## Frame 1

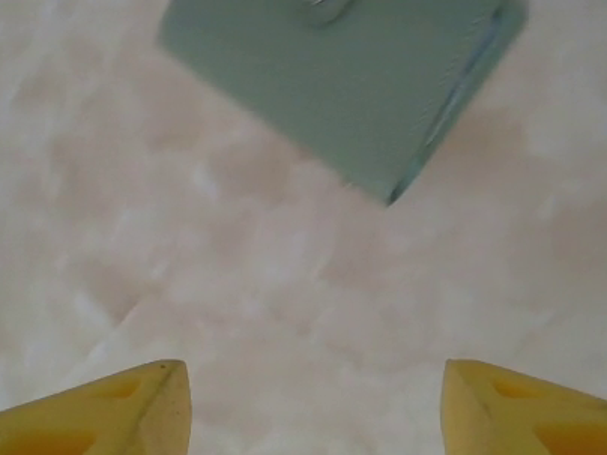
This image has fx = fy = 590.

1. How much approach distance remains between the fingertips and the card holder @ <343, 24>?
122 mm or so.
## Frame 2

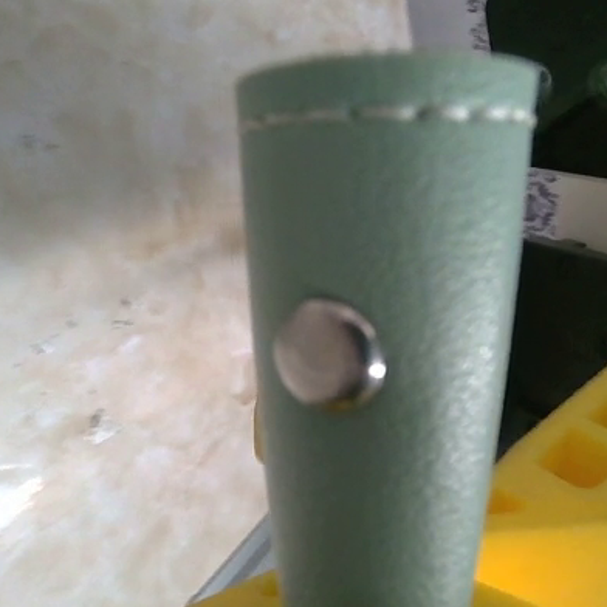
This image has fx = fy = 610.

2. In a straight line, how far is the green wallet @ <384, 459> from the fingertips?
roughly 56 mm
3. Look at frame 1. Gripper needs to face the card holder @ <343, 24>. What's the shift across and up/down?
Needs 10 mm to the right and 31 mm up to point at the card holder @ <343, 24>.
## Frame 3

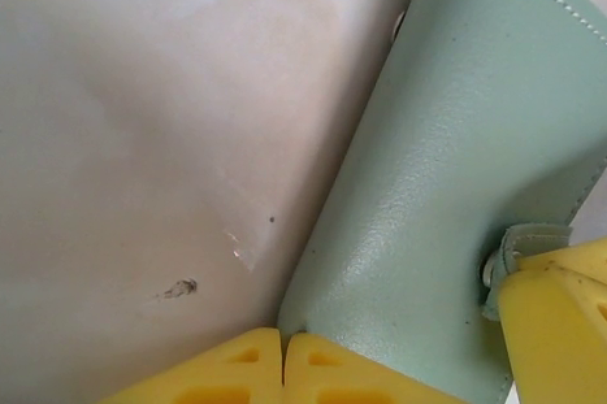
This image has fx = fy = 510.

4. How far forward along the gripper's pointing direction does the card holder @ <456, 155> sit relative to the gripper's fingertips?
Looks like 14 mm.
